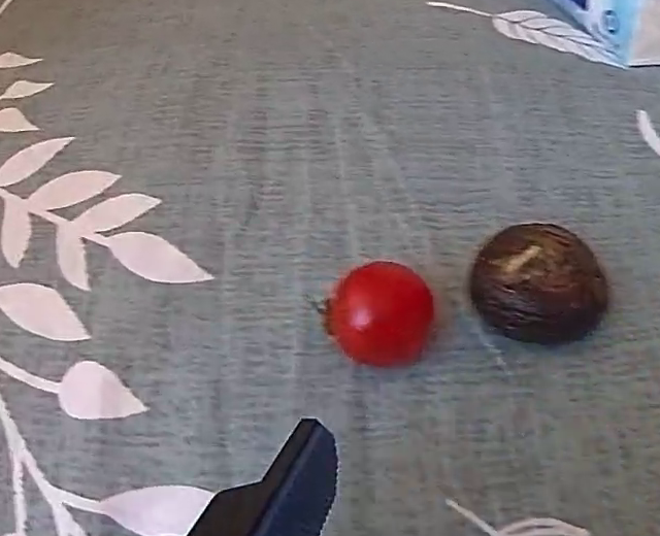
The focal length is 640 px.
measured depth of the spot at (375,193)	222 mm
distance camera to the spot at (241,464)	159 mm
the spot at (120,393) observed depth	173 mm
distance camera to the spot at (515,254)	174 mm
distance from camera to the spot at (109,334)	186 mm
